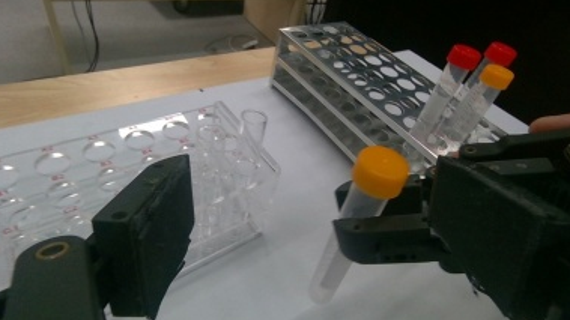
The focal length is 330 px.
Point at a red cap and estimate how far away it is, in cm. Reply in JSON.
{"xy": [465, 56], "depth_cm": 24.0}
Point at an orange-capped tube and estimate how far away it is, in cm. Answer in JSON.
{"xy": [381, 166], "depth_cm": 12.9}
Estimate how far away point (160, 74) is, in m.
0.417
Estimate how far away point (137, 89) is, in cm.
38.8
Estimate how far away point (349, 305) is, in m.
0.230
